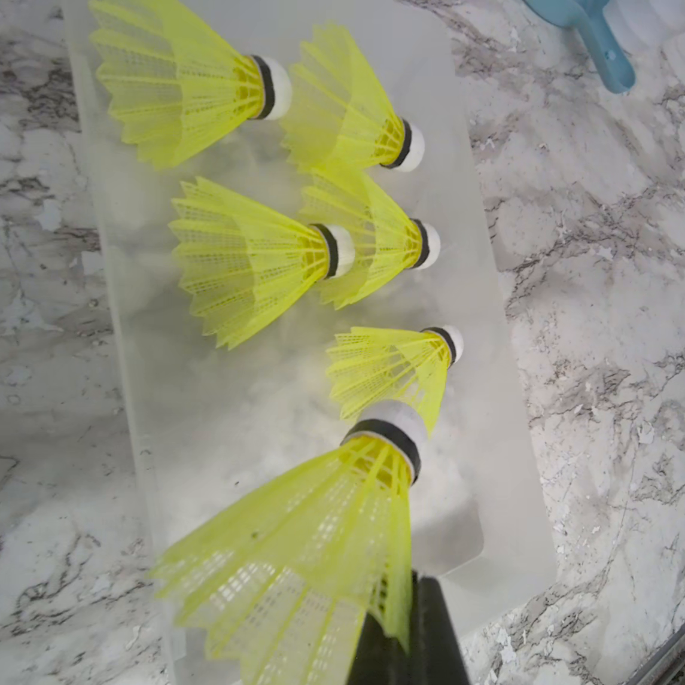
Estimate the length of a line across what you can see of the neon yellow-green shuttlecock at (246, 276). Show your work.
Real size ≈ 5.9 cm
Edges: (222, 345), (270, 208)
Size in the image = √((270 − 222)² + (345 − 208)²) = 145 px
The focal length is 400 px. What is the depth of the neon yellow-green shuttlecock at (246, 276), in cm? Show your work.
Distance = focal length × real size ÷ size in the image = 400 × 5.9 ÷ 145 = 16.3 cm
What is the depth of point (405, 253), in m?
0.207
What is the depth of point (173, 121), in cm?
15.6
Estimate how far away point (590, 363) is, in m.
0.329
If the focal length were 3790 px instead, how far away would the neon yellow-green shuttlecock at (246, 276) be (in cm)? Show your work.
Distance = focal length × real size ÷ size in the image = 3790 × 5.9 ÷ 145 = 154.2 cm
